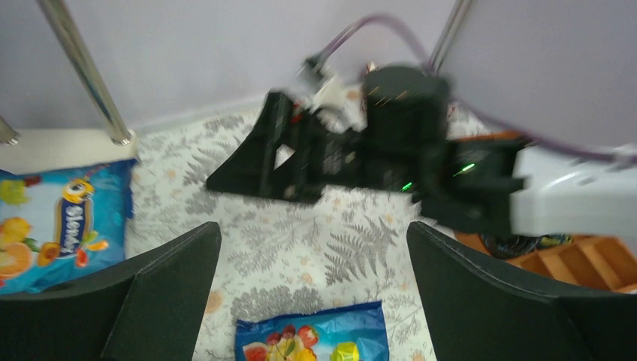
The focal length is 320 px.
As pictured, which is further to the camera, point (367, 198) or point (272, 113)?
point (367, 198)

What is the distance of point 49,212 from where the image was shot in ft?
1.273

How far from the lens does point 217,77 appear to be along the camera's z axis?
2.070ft

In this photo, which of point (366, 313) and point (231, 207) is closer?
point (366, 313)

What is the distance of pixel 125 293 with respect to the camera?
2.98 inches

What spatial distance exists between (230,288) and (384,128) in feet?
1.101

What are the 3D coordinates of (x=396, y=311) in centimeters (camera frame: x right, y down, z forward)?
(11.5, 19.1, 48.1)

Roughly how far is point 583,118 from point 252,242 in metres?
0.688

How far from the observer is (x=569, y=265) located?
0.549 meters

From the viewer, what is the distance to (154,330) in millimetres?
89

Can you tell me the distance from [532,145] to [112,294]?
0.978 ft

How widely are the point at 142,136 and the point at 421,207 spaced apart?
0.549m

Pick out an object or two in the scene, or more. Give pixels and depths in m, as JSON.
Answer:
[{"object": "blue bag", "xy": [312, 334], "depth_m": 0.410}]

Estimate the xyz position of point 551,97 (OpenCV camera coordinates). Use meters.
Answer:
(0.494, -0.184, 0.680)

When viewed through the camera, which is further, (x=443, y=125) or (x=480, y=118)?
(x=480, y=118)

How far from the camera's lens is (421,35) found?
81.8cm

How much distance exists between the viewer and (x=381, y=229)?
560mm

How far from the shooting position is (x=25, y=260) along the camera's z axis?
35.6 centimetres
